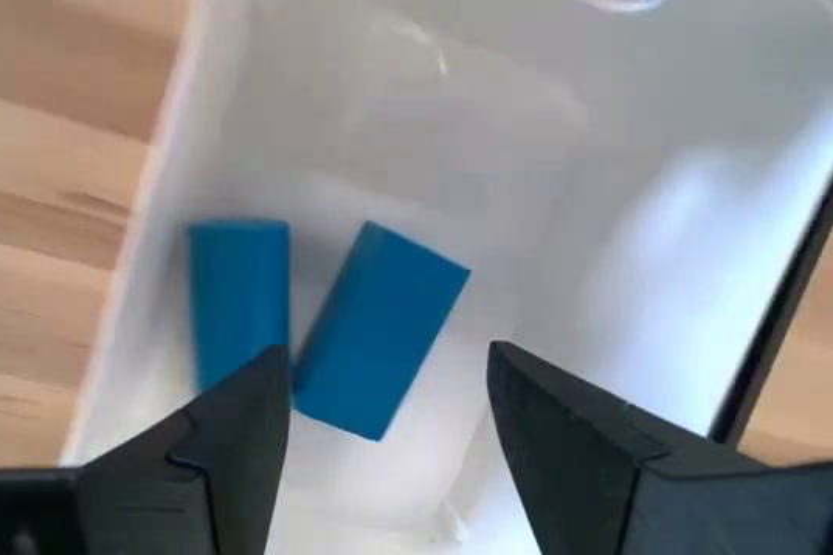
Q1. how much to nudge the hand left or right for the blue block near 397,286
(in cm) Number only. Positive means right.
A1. +0.4

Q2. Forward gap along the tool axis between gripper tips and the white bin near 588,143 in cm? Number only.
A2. 8.8

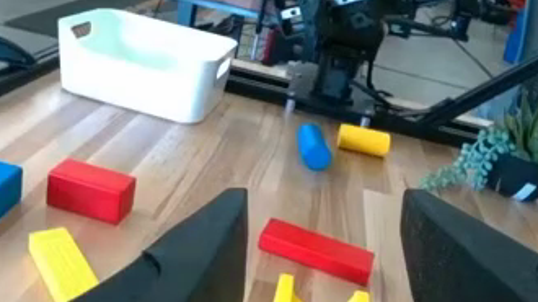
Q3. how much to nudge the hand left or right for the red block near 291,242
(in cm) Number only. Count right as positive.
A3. -0.7

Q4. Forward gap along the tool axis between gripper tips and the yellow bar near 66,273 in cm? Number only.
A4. 18.3

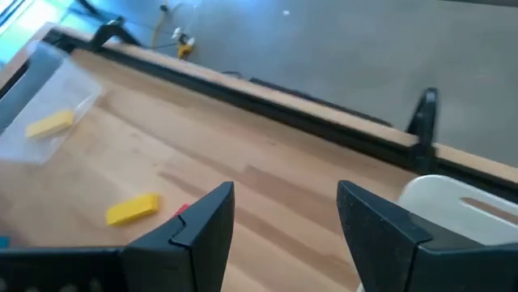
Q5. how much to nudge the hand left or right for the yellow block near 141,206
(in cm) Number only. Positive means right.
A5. -17.9

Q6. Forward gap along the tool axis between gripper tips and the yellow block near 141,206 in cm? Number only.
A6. 20.8

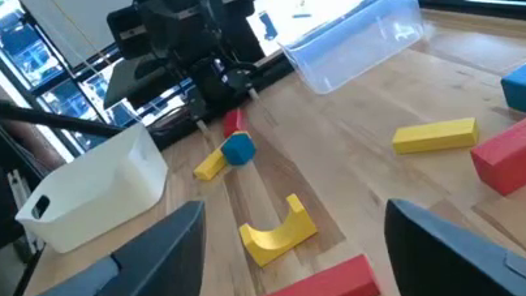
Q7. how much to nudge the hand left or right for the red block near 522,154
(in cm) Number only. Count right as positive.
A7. +17.2

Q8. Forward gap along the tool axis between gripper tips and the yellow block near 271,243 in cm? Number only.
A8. 22.5

